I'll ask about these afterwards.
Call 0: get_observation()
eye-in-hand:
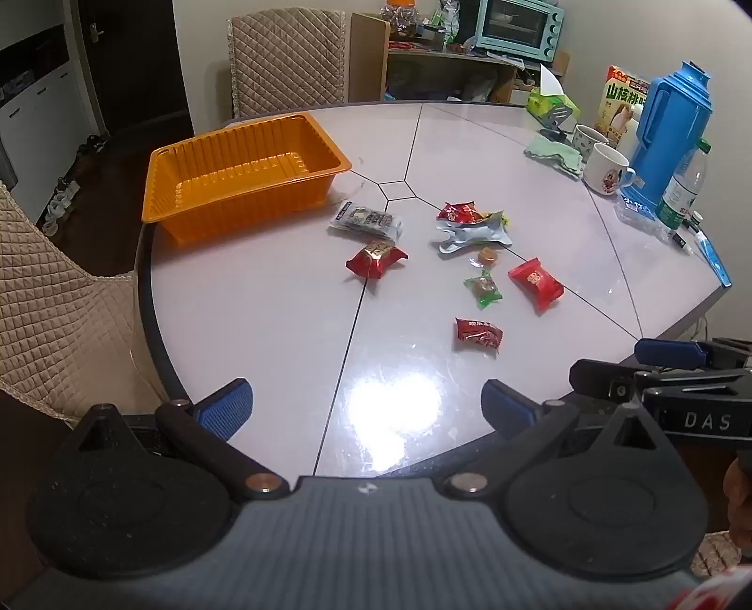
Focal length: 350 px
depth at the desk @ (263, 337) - 346 millimetres
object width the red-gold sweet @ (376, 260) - 36 millimetres
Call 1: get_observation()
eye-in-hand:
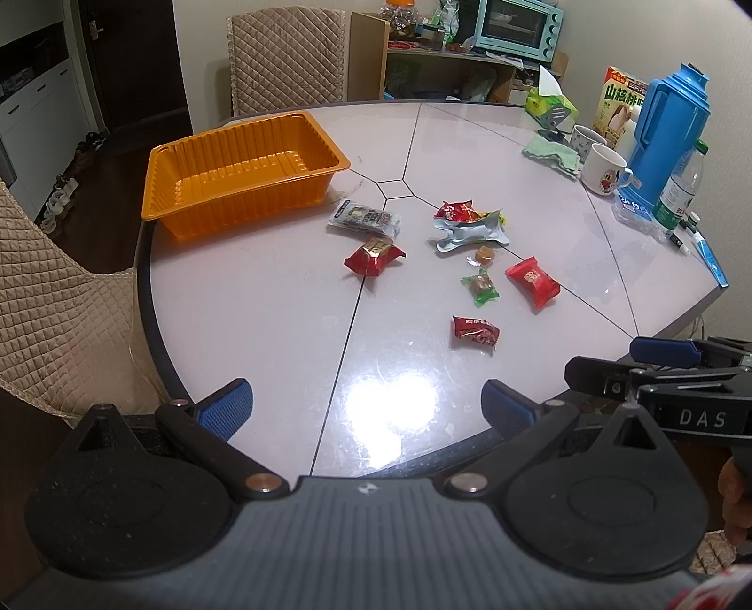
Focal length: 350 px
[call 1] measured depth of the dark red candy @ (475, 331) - 350 millimetres
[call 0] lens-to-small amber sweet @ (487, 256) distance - 418 millimetres
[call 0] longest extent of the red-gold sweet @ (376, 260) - 54 millimetres
